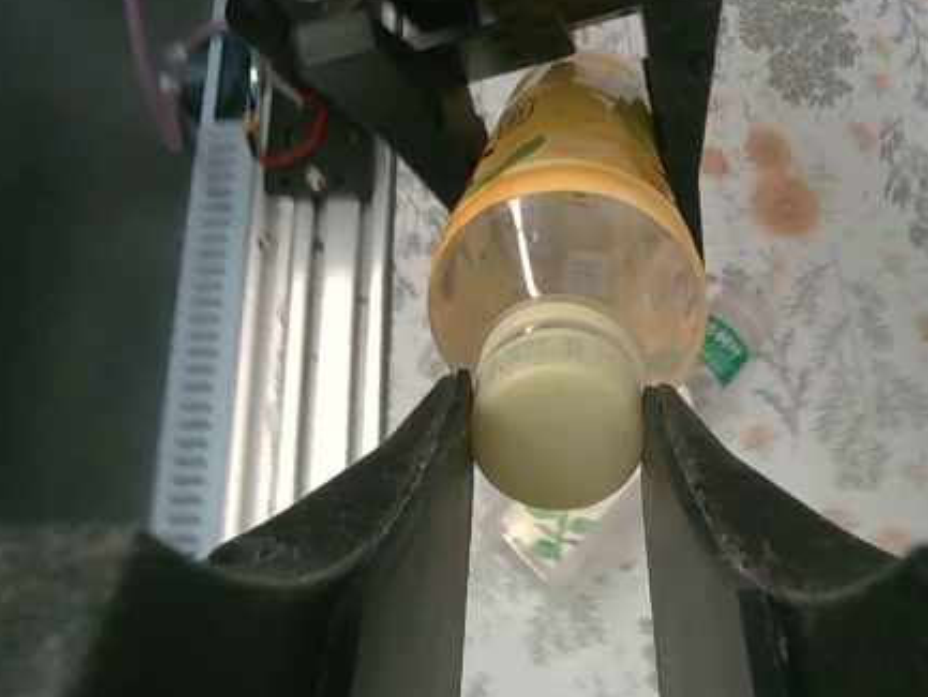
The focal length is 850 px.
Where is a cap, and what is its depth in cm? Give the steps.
Location: (560, 369)
Endpoints: (474, 402), (641, 407)
Apparent size = √((641 - 474)² + (407 - 402)²) = 167 px
Real size ≈ 2.8 cm
Distance from the camera = focal length · real size / apparent size = 850 · 2.8 / 167 = 14.3 cm
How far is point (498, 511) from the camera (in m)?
0.088
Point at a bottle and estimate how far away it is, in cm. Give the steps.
Location: (564, 273)
Endpoints: (430, 327), (692, 244)
Apparent size = √((692 - 430)² + (327 - 244)²) = 275 px
Real size ≈ 6.0 cm
Distance from the camera = focal length · real size / apparent size = 850 · 6.0 / 275 = 18.5 cm
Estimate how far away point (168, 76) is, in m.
0.578
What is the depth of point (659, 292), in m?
0.179
